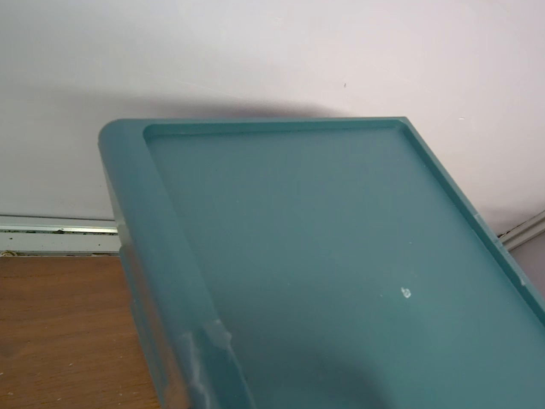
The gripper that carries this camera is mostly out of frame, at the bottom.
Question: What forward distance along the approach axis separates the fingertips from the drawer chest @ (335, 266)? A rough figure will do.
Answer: approx. 5cm

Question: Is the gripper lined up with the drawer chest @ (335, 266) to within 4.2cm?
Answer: yes

